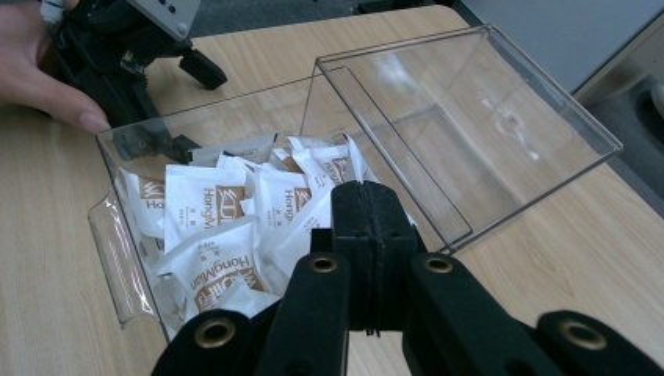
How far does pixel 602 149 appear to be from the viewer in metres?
0.26

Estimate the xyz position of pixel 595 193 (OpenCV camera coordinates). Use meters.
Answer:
(0.306, 0.005, 0.388)

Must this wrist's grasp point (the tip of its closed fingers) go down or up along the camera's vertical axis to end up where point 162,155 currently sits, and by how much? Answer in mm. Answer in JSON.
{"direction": "up", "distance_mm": 32}

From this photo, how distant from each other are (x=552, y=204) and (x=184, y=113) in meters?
0.37

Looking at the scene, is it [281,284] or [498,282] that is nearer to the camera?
[281,284]

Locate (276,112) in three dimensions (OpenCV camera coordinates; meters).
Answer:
(-0.040, -0.056, 0.249)

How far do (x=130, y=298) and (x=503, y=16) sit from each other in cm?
176.9

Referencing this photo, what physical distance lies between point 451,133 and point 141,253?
12.93 inches

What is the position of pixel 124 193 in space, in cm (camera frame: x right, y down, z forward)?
(-11.8, 0.3, 19.4)

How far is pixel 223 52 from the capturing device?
0.38 meters

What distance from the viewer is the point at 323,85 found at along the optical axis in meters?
0.24

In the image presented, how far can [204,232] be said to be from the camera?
0.19 m

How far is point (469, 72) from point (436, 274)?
0.33 meters

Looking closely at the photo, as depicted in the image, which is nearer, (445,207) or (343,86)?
(445,207)

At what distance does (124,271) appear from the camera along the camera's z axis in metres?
0.16

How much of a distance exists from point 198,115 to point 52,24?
0.360 ft

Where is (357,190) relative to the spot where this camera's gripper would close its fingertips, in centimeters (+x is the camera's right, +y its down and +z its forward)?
(0.0, -0.8, 0.6)

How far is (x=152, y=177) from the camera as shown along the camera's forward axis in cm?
23.5

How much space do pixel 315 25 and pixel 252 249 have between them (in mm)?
341

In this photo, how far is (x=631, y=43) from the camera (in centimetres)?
114.9

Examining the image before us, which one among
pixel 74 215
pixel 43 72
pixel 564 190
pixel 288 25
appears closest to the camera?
pixel 43 72

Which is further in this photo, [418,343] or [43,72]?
[43,72]

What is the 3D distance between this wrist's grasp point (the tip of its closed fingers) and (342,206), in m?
0.01

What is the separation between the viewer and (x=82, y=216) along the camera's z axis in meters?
0.26

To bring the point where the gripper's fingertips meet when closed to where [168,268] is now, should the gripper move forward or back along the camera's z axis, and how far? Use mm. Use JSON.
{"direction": "forward", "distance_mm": 55}

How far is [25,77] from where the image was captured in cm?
21.2

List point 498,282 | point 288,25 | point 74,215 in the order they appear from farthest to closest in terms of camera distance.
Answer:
point 288,25, point 498,282, point 74,215
